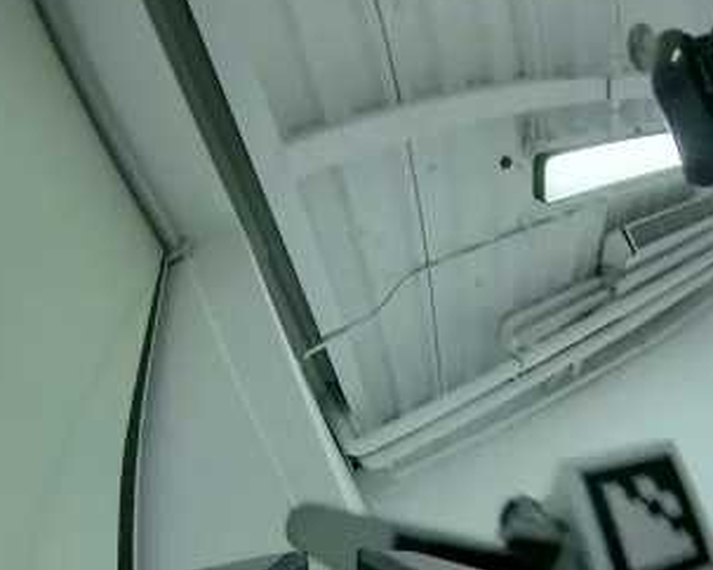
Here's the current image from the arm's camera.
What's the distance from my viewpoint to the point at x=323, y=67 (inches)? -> 41.8 inches
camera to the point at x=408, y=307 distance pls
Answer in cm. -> 166.5 centimeters
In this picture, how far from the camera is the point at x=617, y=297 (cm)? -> 178.4 centimeters
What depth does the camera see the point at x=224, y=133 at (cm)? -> 103.6 centimeters
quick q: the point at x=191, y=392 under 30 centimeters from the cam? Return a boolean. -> false
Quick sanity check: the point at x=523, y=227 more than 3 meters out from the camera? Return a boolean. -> false
